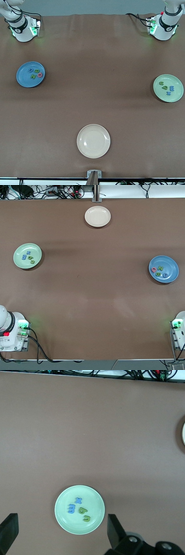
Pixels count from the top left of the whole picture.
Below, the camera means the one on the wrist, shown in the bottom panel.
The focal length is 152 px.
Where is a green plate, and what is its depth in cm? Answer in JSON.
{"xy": [71, 522], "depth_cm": 62.5}
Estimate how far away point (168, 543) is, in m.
0.098
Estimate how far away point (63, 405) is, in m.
0.619
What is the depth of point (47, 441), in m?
0.621
